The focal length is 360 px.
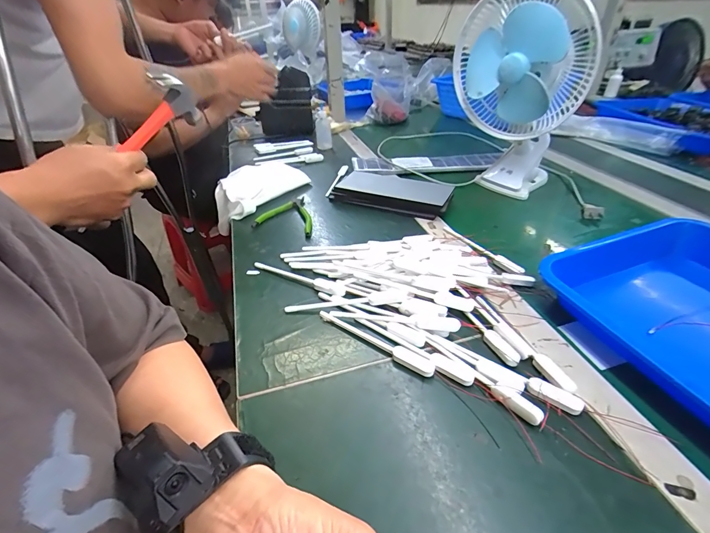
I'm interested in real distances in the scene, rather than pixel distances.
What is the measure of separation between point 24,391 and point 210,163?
1.34 meters

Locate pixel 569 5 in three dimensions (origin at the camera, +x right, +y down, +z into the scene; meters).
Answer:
(0.310, -0.377, 0.516)

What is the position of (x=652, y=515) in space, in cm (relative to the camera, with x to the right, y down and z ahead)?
(21.1, 17.6, 25.3)

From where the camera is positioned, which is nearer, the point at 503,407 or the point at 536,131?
the point at 503,407

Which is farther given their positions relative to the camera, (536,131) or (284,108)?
(284,108)

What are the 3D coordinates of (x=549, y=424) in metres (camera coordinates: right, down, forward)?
(0.165, 0.134, 0.302)

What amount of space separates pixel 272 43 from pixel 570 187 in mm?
1964

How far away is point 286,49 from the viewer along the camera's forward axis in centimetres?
198.8

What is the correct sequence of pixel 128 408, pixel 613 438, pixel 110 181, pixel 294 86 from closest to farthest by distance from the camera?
pixel 128 408
pixel 613 438
pixel 110 181
pixel 294 86

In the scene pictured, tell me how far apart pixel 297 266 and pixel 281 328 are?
11.1 centimetres

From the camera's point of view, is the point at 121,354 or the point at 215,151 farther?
the point at 215,151

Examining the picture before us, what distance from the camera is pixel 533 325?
39.8 cm

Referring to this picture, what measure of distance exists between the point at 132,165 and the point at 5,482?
355 mm

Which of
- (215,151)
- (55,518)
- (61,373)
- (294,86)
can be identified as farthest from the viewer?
(215,151)

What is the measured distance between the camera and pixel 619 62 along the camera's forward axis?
128.9 cm

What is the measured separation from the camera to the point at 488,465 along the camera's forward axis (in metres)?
0.28

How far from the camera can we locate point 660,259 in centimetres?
47.7

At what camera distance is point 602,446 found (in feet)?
0.96

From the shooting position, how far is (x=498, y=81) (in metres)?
0.57

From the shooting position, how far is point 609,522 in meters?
0.25

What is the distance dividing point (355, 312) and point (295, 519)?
24.2 cm

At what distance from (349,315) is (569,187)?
0.55m

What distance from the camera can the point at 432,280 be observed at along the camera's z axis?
1.427 ft
